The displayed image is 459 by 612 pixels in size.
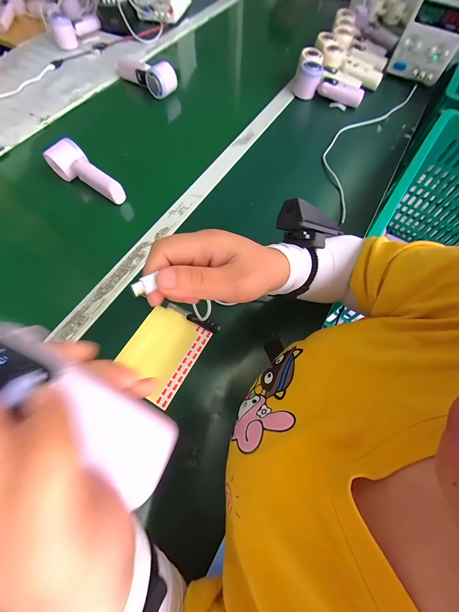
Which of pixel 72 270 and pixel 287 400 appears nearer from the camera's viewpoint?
pixel 287 400

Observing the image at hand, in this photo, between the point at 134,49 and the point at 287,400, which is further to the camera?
the point at 134,49

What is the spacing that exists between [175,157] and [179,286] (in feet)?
1.872

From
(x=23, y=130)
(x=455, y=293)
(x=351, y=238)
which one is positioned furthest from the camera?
(x=23, y=130)

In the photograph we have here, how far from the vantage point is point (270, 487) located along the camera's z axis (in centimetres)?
18.3

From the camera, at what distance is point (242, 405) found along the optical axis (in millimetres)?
276

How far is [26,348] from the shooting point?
0.101 m

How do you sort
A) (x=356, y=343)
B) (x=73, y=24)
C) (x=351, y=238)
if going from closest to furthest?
(x=356, y=343) → (x=351, y=238) → (x=73, y=24)

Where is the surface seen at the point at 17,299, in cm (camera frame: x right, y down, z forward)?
(-61.8, -1.8, 67.6)

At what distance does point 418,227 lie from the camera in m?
0.704

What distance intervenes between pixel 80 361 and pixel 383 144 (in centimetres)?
79.2

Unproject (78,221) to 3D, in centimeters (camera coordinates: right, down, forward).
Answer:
(-52.8, -29.7, 81.4)

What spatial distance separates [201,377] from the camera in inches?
19.12

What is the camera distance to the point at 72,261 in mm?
762

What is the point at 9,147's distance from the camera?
1.656 feet

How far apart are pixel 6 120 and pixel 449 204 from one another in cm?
111.0

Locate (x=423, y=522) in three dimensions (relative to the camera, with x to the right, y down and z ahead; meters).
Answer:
(0.114, 0.127, 0.136)

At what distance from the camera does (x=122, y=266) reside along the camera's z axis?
0.390 m

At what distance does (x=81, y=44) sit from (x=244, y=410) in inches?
43.02

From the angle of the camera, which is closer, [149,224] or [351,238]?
[351,238]

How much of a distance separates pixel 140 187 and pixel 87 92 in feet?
0.778

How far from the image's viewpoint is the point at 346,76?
0.581 meters

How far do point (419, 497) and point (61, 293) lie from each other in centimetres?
86.9
